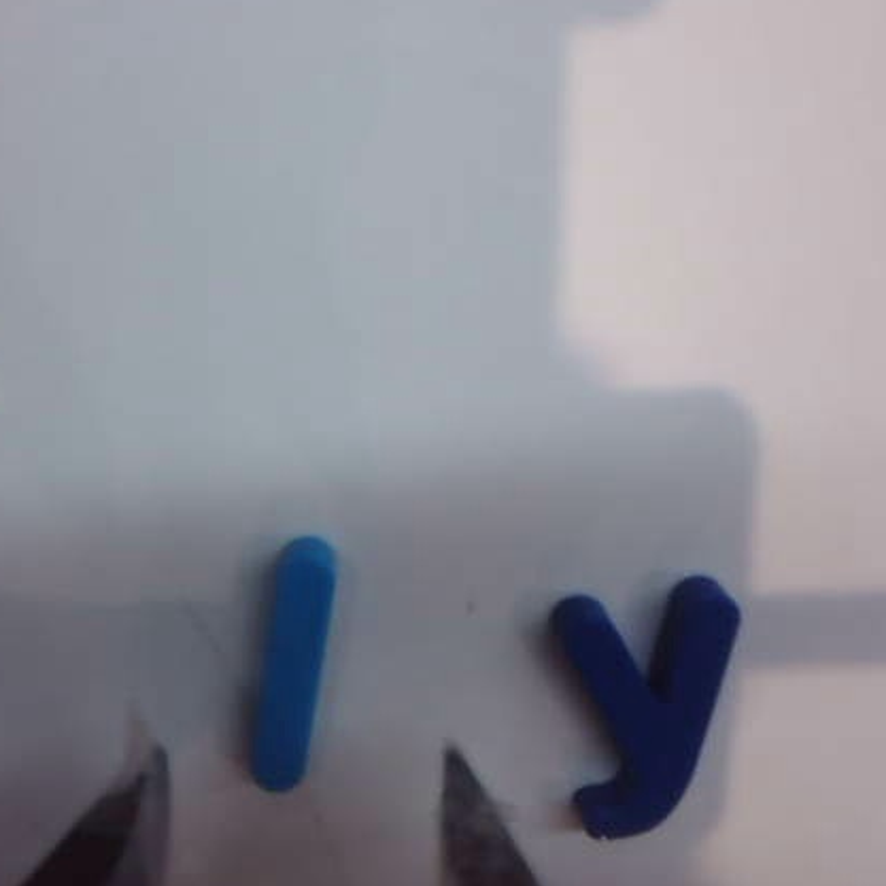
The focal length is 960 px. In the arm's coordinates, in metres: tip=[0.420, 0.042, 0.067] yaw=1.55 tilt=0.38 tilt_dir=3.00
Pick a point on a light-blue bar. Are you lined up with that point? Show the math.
Light-blue bar: at (290, 663)
Spot straight below the gripper: (312, 654)
Error right in the image ≈ -0.002 m
Error up in the image ≈ -0.001 m
Image right, in the arm's axes = (cos(yaw), sin(yaw)) = (cos(1.55), sin(1.55)) = (0.021, 1.000)
Image up, in the arm's axes = (-sin(yaw), cos(yaw)) = (-1.000, 0.021)
Move = error right × image right + error up × image up = -0.002 × (0.021, 1.000) + (-0.001) × (-1.000, 0.021) = (0.001, -0.002) m
Target = tip + move = (0.420, 0.042) + (0.001, -0.002) = (0.421, 0.040) m
Distance to move = √(0.001² + (-0.002)²) = 0.002 m
Lined up (within 0.02 m)? 0.002 < 0.02, so yes
